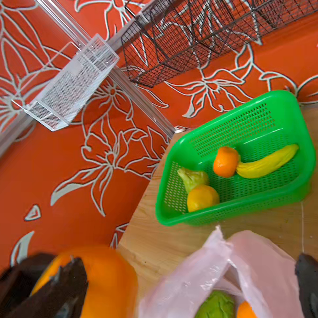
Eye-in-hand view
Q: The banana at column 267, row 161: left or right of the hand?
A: Right.
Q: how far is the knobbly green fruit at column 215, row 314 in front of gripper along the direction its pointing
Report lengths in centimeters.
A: 13.5 cm.
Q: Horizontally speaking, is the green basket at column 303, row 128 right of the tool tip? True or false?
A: True.
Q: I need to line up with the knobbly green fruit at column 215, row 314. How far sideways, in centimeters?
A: 4.0 cm right.
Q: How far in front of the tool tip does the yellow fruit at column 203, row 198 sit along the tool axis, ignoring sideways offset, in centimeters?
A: 32.5 cm.
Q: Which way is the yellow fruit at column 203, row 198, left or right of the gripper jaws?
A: Right.
